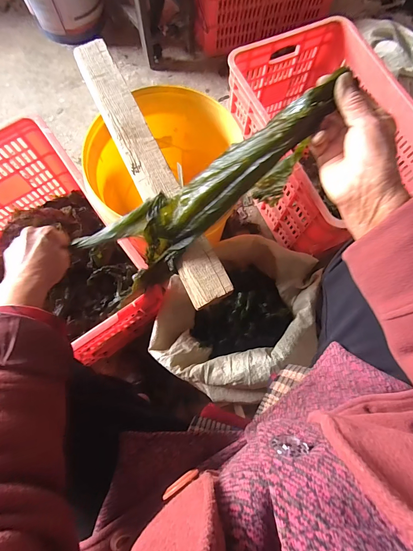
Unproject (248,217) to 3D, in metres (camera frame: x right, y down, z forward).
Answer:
(0.138, -0.187, 0.925)

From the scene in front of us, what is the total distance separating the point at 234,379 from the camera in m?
0.578

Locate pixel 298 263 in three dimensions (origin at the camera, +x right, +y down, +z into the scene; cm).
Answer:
(21.5, -2.8, 66.4)

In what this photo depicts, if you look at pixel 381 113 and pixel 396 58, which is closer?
pixel 381 113

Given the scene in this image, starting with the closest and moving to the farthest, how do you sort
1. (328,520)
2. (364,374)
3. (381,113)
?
1. (328,520)
2. (381,113)
3. (364,374)

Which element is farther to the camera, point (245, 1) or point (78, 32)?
point (78, 32)

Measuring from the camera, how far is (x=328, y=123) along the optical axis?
31.3 cm

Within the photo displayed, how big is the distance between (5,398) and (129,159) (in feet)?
1.247

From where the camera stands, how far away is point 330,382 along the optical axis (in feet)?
1.242

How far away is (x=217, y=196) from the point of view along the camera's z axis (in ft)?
1.183

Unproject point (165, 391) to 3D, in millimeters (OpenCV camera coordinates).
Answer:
(-108, 306, 748)

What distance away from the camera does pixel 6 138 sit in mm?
650

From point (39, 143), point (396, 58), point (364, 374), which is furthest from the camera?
point (396, 58)

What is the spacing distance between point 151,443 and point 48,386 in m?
0.140

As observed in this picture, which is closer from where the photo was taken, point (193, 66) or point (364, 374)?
point (364, 374)

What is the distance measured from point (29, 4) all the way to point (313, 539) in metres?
1.580

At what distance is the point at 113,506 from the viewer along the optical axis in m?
0.308

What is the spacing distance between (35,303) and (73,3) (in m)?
1.230

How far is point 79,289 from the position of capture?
2.436 feet

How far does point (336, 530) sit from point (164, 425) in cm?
66.7

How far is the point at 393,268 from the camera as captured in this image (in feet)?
0.904

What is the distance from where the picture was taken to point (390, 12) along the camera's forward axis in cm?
132.5

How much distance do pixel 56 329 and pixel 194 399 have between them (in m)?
0.514
